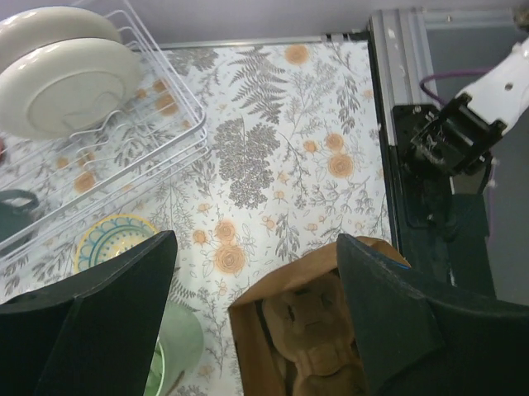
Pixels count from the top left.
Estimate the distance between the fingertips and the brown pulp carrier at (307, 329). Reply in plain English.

11.8 inches.

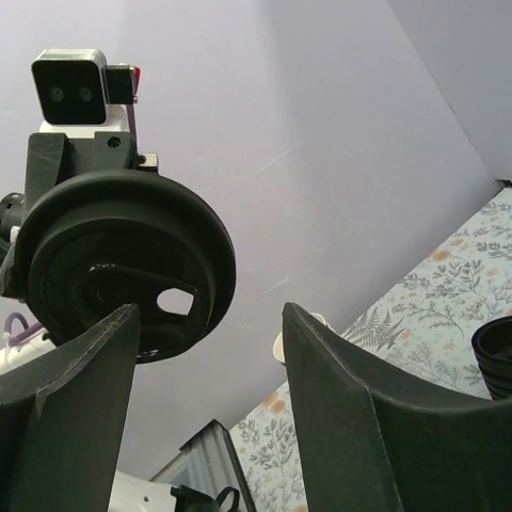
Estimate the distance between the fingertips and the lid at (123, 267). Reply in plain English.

1.5 inches.

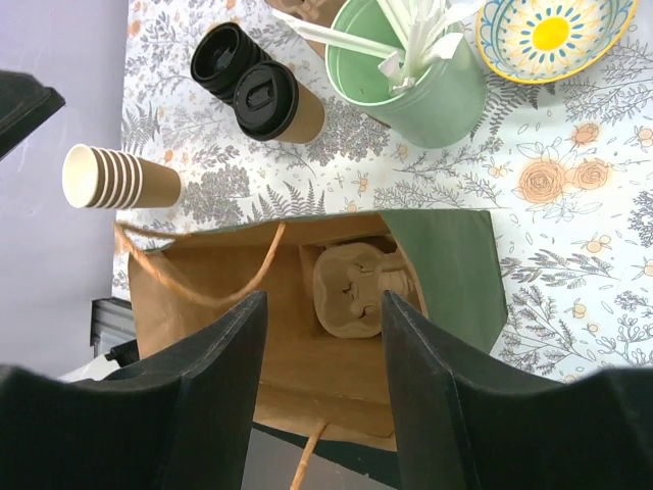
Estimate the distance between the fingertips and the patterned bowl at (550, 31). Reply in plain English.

15.4 inches.

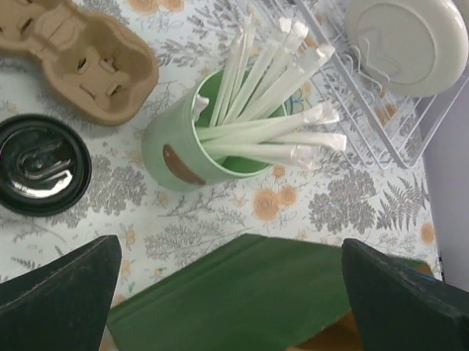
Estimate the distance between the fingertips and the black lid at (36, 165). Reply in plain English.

9.5 inches.

